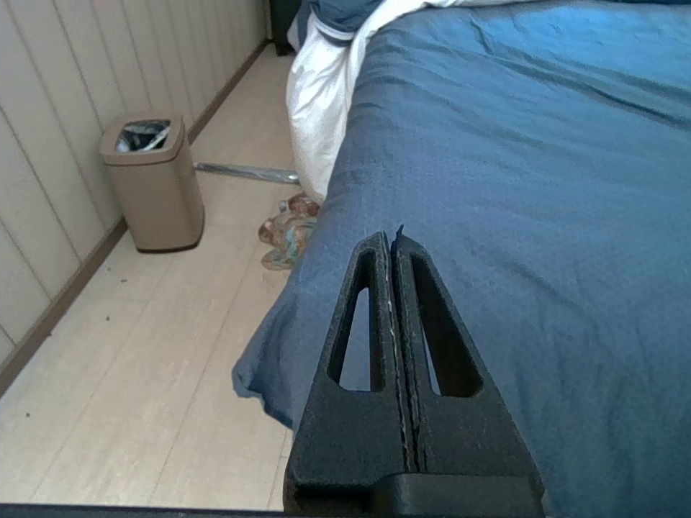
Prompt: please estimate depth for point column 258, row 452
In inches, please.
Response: 30.5 inches.

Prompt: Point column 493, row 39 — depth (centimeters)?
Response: 69.6 centimeters.

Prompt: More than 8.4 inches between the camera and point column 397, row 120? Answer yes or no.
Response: Yes.

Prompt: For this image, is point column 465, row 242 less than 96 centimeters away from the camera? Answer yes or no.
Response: Yes.

